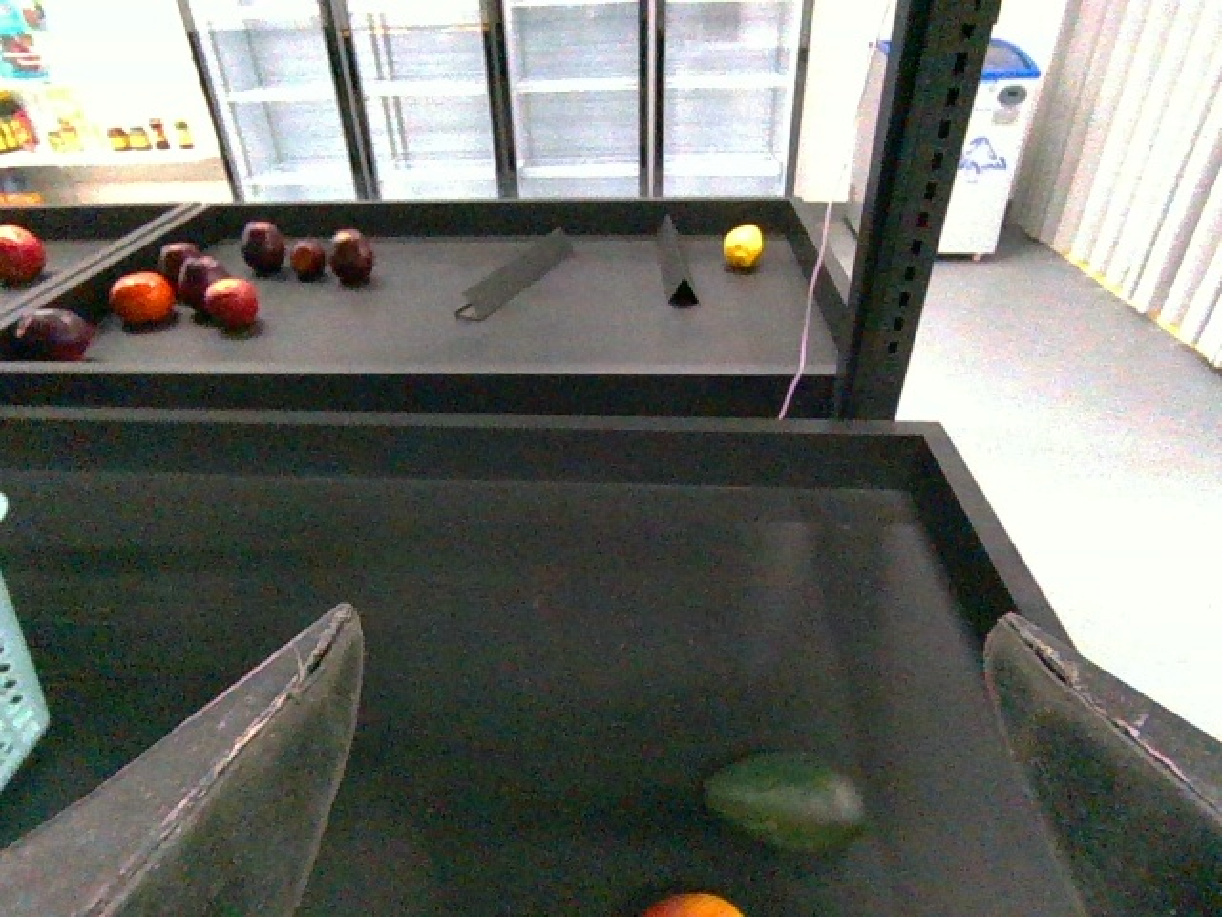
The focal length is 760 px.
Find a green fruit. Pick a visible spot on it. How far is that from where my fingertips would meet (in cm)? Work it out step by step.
Where the fingertips would meet: pixel (671, 638), depth ≈ 10.0 cm
Green fruit: pixel (787, 799), depth ≈ 45.8 cm
Forward = object depth − fingertip depth = 45.8 − 10.0 = 35.8 cm
Right of the fingertips ≈ 9.9 cm
Down from the fingertips ≈ 17.8 cm
Straight-line distance = √(forward² + right² + down²) = √(35.8² + 9.9² + 17.8²) = 41.2 cm
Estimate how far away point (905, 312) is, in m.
0.72
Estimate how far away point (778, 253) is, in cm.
138.4
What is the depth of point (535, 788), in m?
0.51
